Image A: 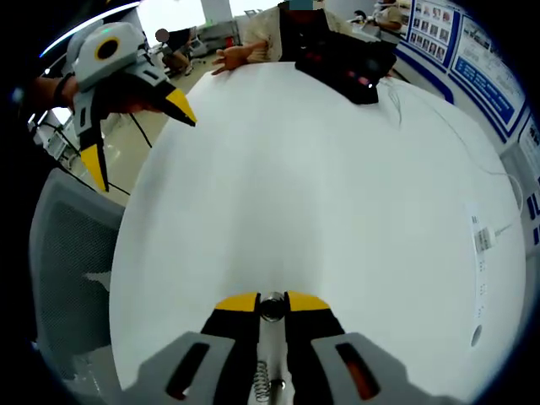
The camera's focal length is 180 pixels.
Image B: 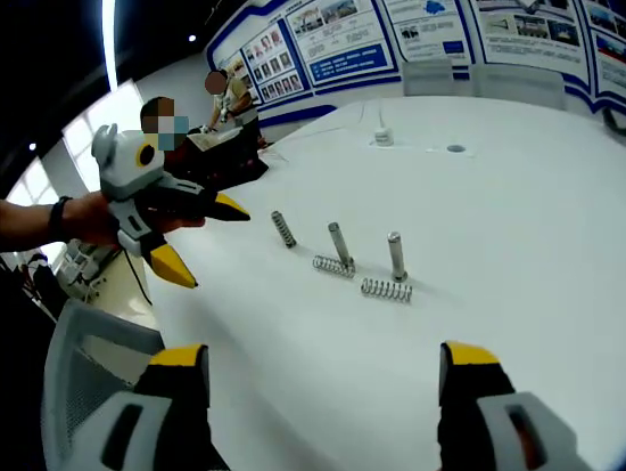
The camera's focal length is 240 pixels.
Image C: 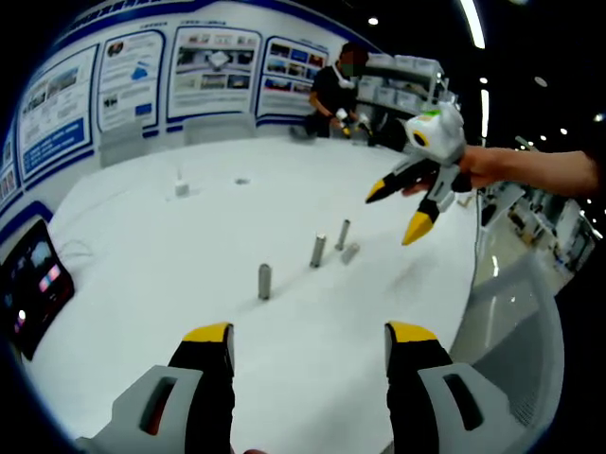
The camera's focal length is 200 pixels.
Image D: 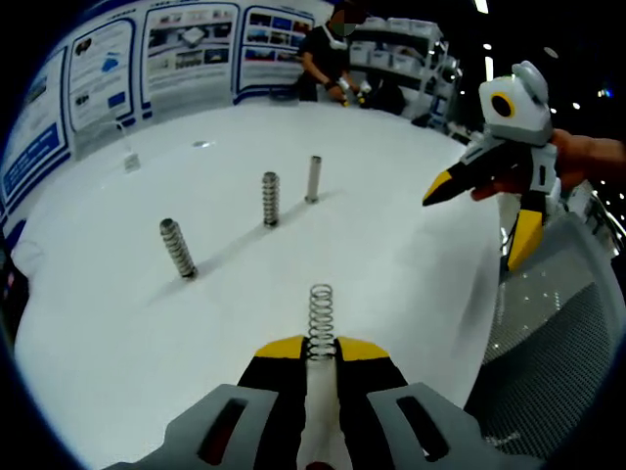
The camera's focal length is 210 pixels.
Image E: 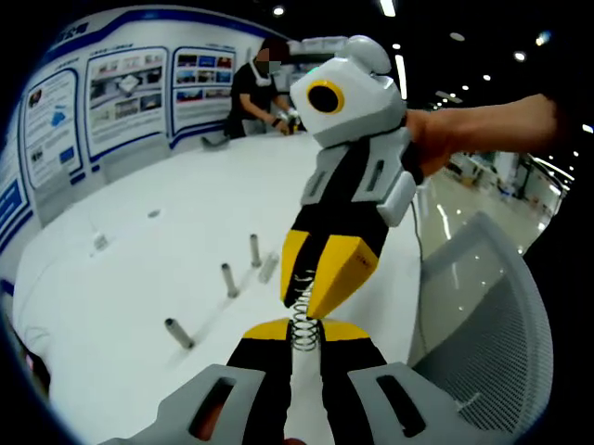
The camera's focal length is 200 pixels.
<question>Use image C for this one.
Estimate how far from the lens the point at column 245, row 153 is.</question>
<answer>~769 millimeters</answer>
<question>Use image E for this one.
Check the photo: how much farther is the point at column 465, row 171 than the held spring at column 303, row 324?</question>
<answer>~3374 millimeters</answer>
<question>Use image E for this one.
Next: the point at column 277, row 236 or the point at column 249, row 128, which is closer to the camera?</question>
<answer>the point at column 277, row 236</answer>
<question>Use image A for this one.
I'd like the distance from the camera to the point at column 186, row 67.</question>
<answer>~2232 millimeters</answer>
